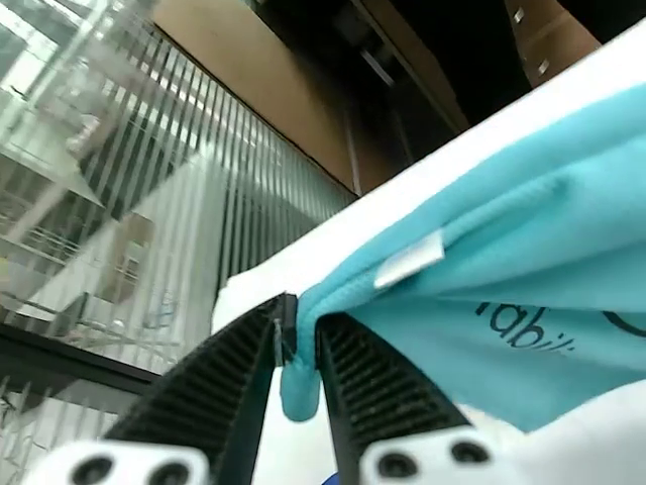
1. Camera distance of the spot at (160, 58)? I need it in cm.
123.7 centimeters
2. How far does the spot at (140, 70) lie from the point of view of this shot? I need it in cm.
114.1 centimeters
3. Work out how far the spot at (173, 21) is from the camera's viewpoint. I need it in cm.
135.3 centimeters
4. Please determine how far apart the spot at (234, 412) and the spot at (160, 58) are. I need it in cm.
133.3 centimeters
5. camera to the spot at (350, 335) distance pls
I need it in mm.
113 millimeters
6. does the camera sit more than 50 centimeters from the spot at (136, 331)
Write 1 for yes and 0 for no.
1
